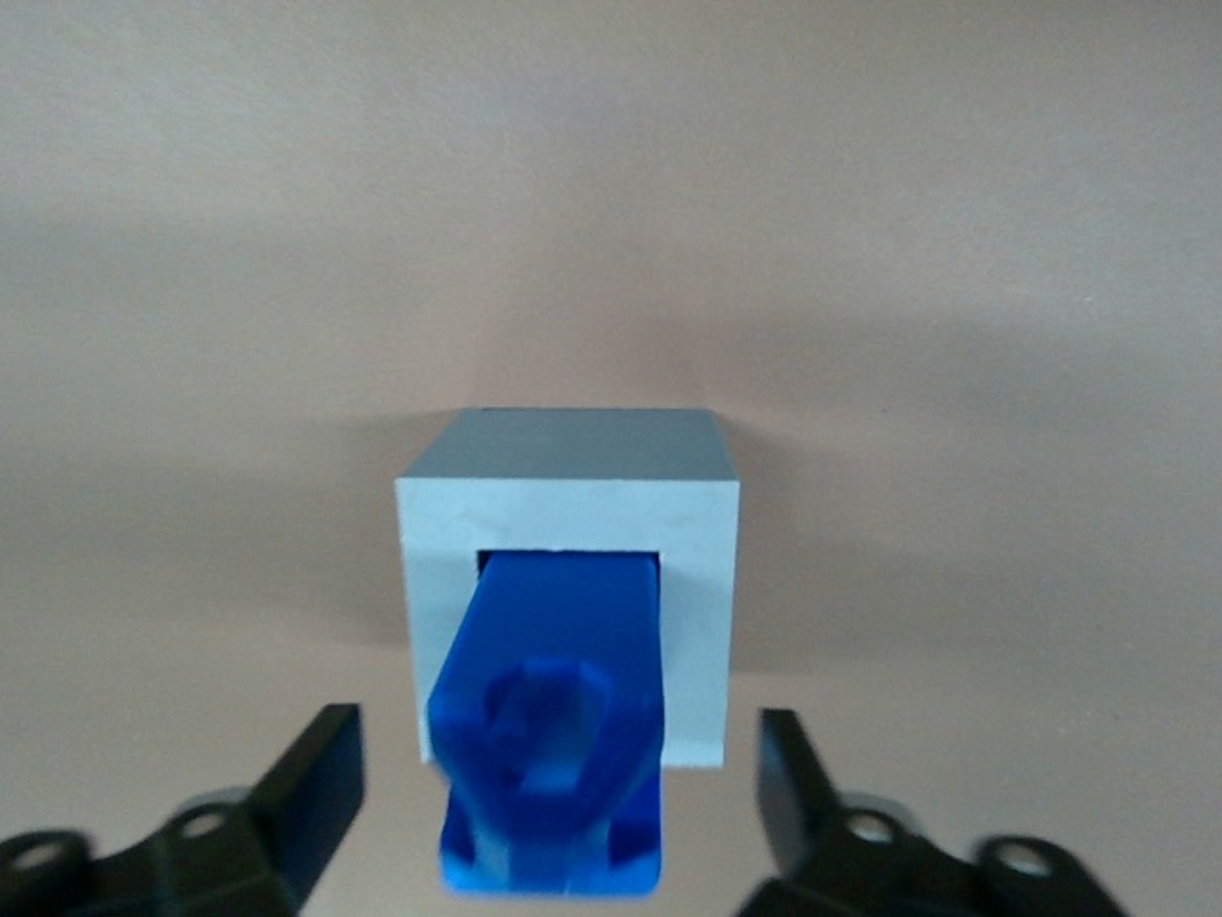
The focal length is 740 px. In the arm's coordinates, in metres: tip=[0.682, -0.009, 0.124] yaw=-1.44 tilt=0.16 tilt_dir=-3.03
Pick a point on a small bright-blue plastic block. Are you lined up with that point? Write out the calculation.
Small bright-blue plastic block: pixel (545, 702)
Where the gripper would land: (573, 712)
Error right in the picture ≈ -0.006 m
Error up in the picture ≈ 0.005 m
Picture right, in the arm's axes = (cos(yaw), sin(yaw)) = (cos(-1.44), sin(-1.44)) = (0.130, -0.991)
Picture up, in the arm's axes = (-sin(yaw), cos(yaw)) = (0.991, 0.130)
Move = error right * picture right + error up * picture up = -0.006 * (0.130, -0.991) + 0.005 * (0.991, 0.130) = (0.004, 0.007) m
Target = tip + move = (0.682, -0.009) + (0.004, 0.007) = (0.686, -0.002) m
Length of the move = sqrt(0.004^2 + 0.007^2) = 0.008 m
Lined up (within 0.02 m)? 0.008 < 0.02, so yes
